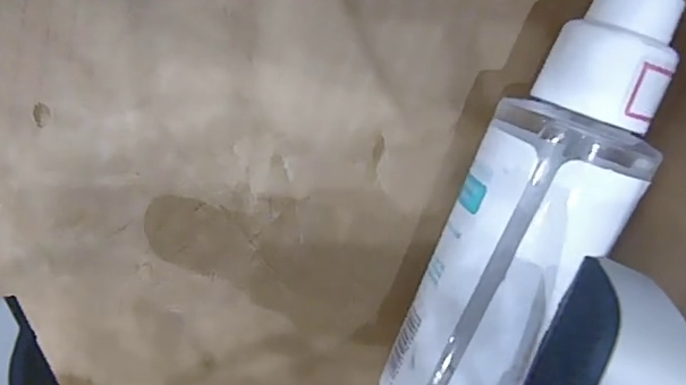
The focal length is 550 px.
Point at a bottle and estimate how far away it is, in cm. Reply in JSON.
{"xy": [562, 169], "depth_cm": 12.1}
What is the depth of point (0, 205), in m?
0.166
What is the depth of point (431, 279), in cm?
15.0
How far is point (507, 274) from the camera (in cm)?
13.2
